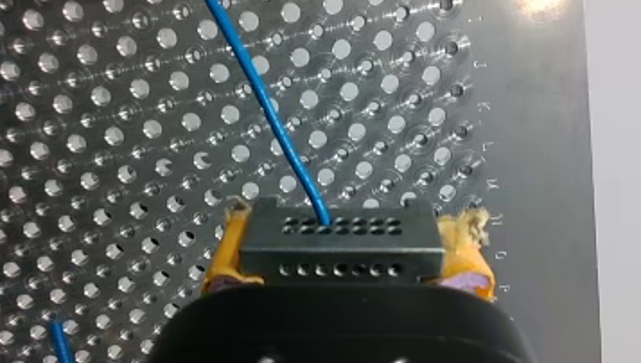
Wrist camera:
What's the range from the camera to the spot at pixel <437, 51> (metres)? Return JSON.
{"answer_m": 0.256}
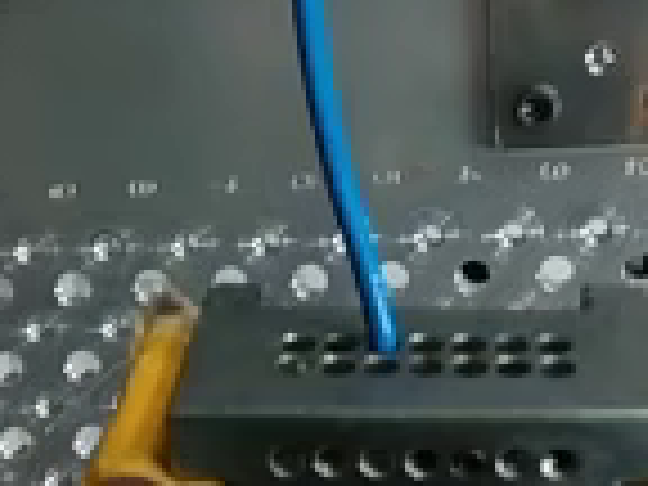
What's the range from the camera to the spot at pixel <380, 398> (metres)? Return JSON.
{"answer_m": 0.113}
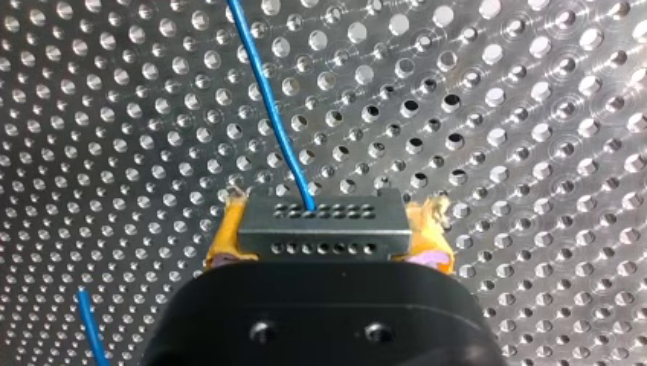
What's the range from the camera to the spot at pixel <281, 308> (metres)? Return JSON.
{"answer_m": 0.075}
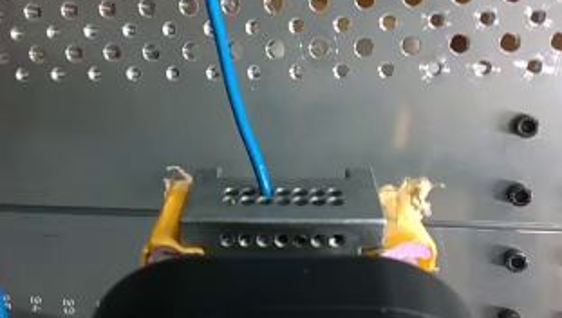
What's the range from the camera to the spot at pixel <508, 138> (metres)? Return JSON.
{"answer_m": 0.237}
